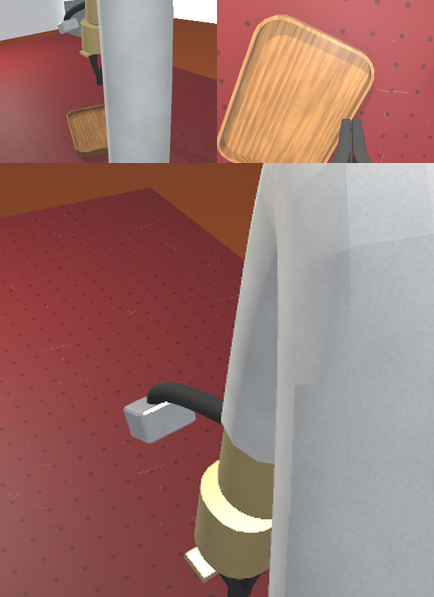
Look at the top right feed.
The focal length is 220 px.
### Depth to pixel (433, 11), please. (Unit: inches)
Around 7.7 in

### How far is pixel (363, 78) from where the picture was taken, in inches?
Around 8.5 in

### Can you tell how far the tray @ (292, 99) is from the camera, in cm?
Around 22.5 cm

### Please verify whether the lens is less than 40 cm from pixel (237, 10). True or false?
True

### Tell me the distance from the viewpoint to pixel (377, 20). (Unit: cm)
Around 19.8 cm

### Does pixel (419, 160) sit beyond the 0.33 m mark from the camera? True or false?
False

